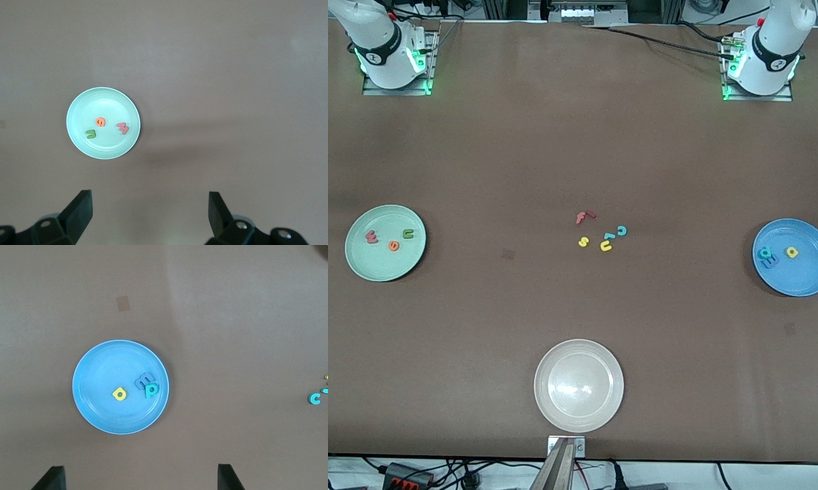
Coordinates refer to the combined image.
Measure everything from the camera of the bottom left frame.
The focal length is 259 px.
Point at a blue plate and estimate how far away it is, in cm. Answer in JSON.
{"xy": [96, 377], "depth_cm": 54.3}
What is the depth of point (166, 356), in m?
0.545
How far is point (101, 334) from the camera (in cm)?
53.8
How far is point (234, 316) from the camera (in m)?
0.535
